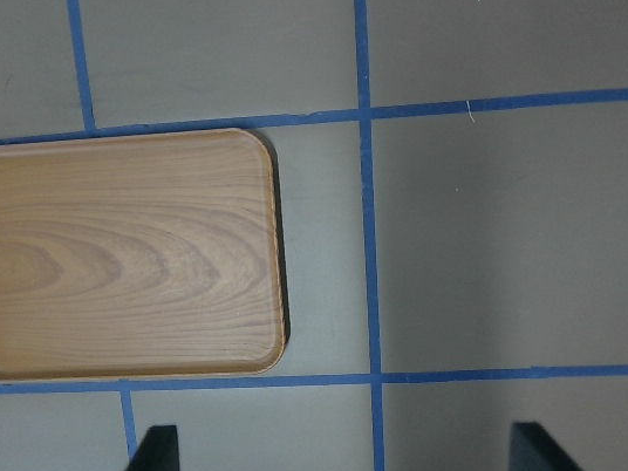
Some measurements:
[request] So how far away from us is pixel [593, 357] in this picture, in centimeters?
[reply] The camera is 49.0 cm from pixel [593, 357].
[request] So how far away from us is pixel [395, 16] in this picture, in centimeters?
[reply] The camera is 44.9 cm from pixel [395, 16].
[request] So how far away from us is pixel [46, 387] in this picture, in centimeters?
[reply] The camera is 52.6 cm from pixel [46, 387].
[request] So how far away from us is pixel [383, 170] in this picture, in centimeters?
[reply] The camera is 47.1 cm from pixel [383, 170].
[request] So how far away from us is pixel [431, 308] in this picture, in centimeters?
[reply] The camera is 49.1 cm from pixel [431, 308].
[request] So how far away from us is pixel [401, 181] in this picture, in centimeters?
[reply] The camera is 47.2 cm from pixel [401, 181].
